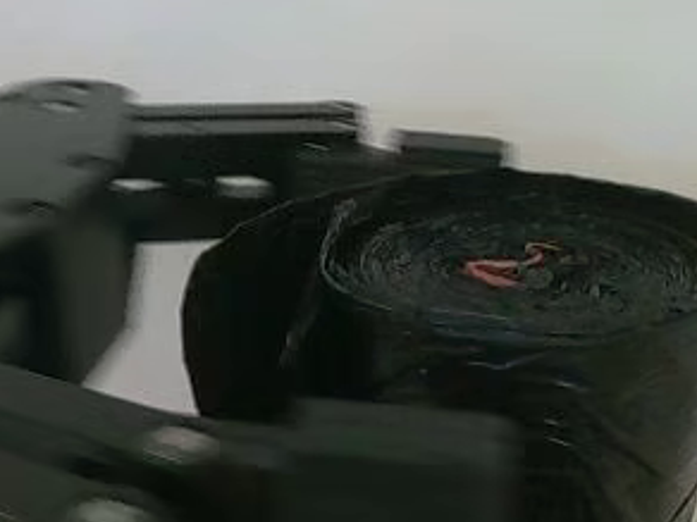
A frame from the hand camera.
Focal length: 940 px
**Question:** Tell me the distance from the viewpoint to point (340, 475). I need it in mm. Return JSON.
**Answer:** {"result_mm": 85}

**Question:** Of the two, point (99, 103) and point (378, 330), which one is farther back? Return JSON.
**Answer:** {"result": "point (99, 103)"}

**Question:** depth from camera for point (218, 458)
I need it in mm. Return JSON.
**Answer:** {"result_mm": 87}

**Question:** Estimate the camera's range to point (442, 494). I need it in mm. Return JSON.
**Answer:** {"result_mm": 84}

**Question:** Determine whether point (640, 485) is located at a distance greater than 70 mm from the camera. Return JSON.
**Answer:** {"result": true}

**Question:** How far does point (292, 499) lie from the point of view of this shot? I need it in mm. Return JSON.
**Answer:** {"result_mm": 87}

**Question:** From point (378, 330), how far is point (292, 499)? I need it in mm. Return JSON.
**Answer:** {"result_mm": 22}

